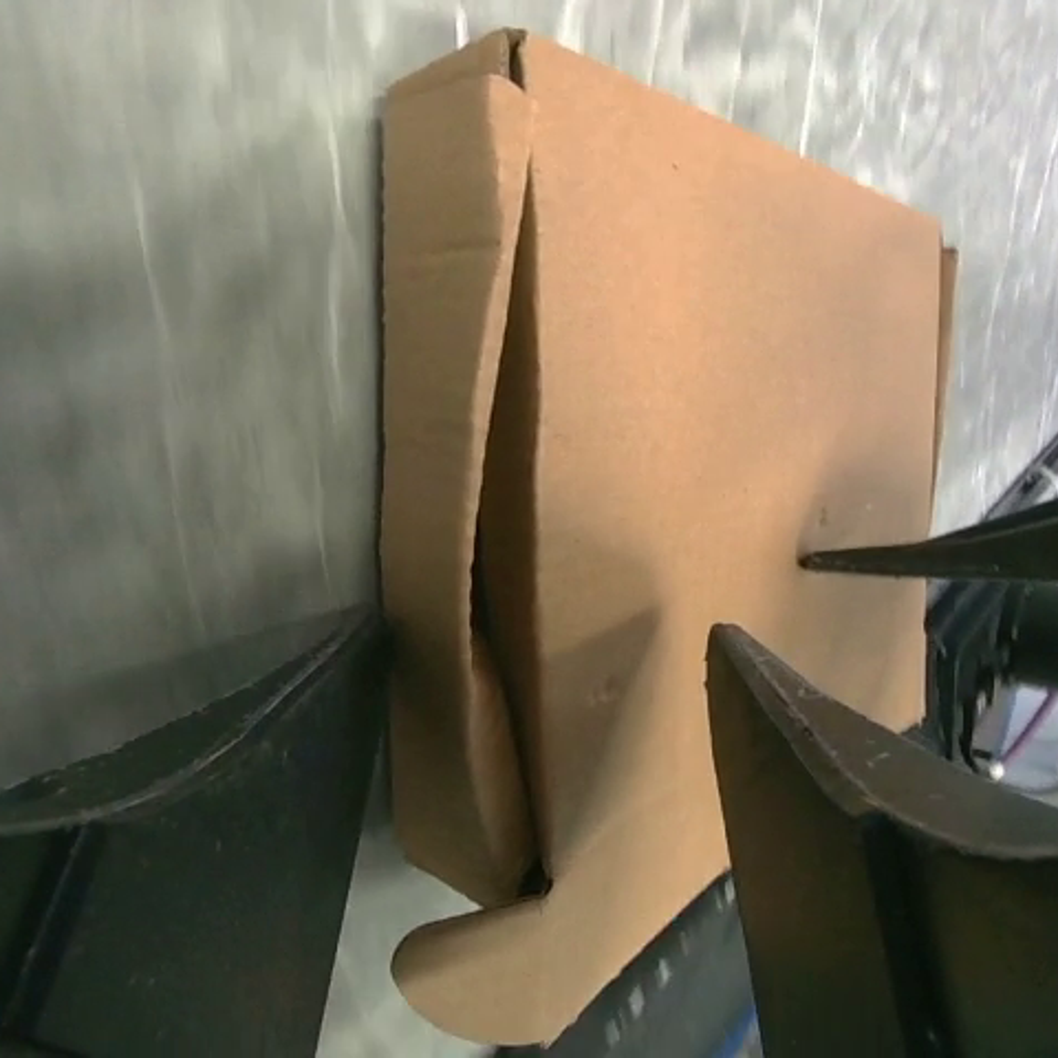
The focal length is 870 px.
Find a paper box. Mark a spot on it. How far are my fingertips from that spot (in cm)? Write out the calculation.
Where the fingertips would meet: at (546, 637), depth: about 14.9 cm
Paper box: at (717, 375), depth: about 17.3 cm
Forward = object depth - fingertip depth = 17.3 - 14.9 = 2.4 cm
Right of the fingertips: about 3.3 cm
Down from the fingertips: about -4.9 cm
Straight-line distance = sqrt(forward^2 + right^2 + down^2) = sqrt(2.4^2 + 3.3^2 + (-4.9)^2) = 6.4 cm
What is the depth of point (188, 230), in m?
0.121
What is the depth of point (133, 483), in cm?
12.0
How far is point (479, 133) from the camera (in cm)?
12.4
